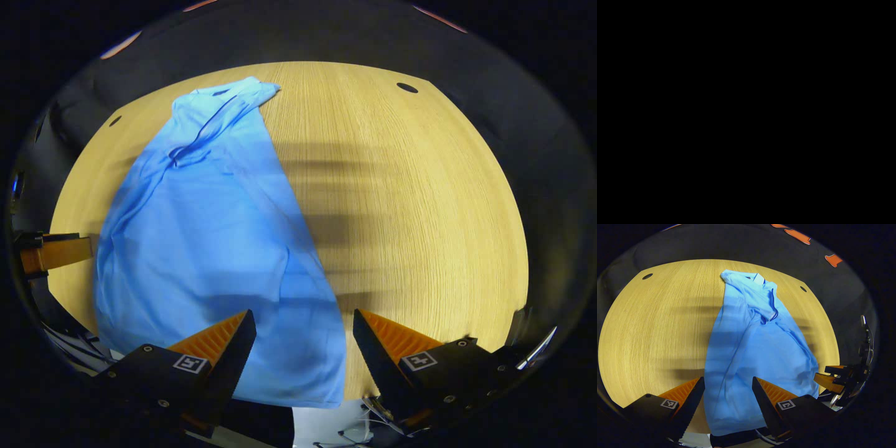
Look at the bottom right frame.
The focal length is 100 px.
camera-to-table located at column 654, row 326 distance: 15.8 cm.
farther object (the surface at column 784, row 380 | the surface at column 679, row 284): The surface at column 679, row 284.
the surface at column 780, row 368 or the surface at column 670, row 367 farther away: The surface at column 780, row 368.
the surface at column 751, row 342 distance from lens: 20.8 cm.
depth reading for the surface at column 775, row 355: 21.4 cm.
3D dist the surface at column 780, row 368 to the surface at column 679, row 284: 40.3 cm.
